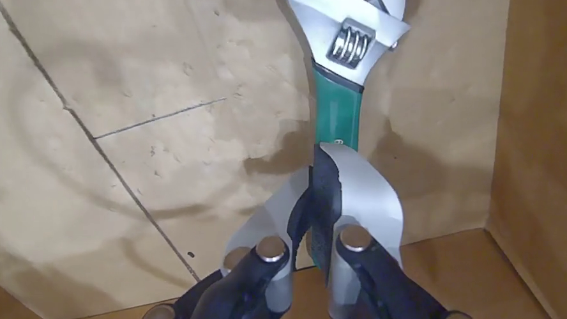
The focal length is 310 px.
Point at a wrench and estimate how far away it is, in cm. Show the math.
Pixel: (344, 27)
Endpoints: (304, 33), (408, 28)
Size in pixels = √((408 − 304)² + (33 − 28)²) = 104 px
Actual size ≈ 3.6 cm
Depth = focal length × actual size / size in pixels = 310 × 3.6 / 104 = 10.7 cm
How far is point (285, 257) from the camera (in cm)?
8.5
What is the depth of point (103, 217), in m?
0.15
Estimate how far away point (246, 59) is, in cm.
11.6
